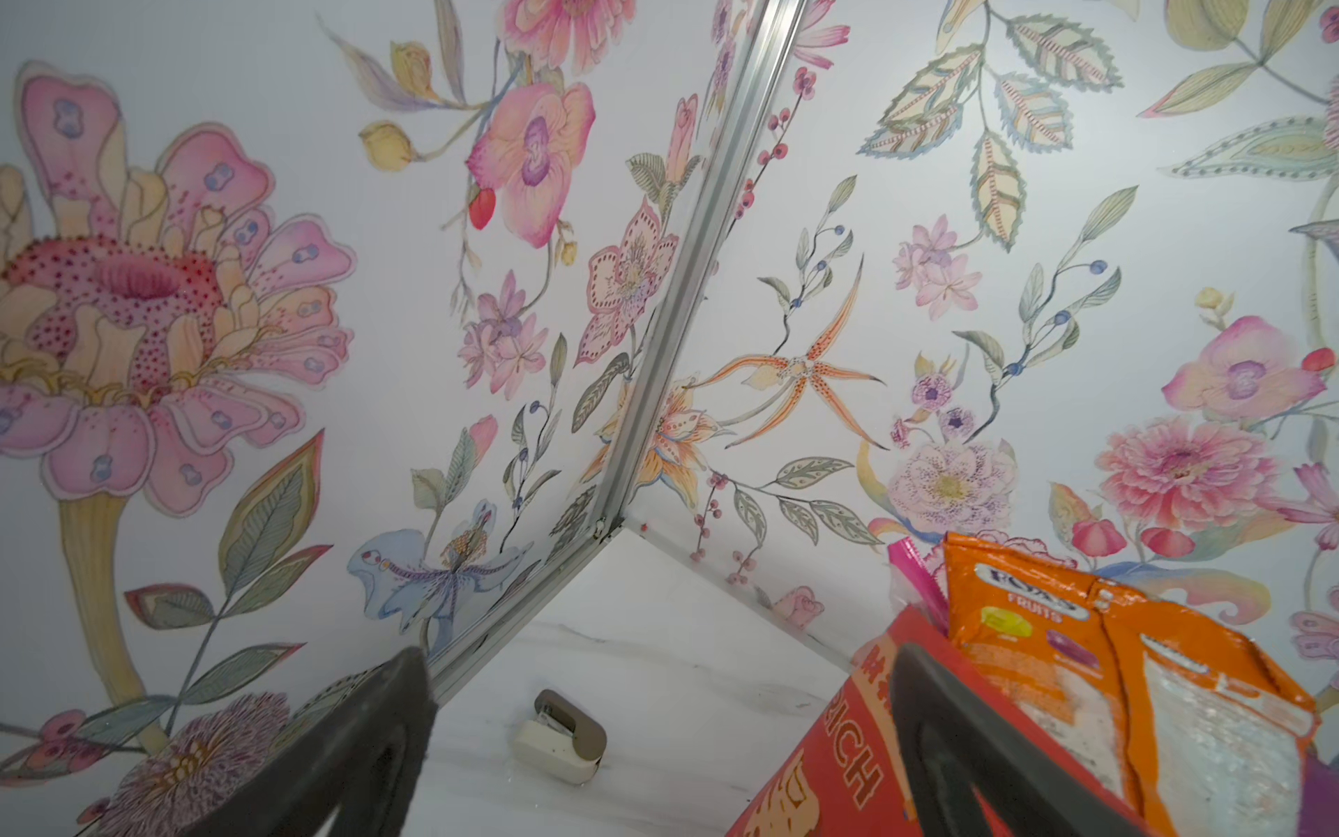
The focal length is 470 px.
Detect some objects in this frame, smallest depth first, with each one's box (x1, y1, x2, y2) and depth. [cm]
- orange snack bag: [945, 534, 1140, 810]; 17.5 cm
- red cardboard box: [727, 608, 1140, 837]; 19.0 cm

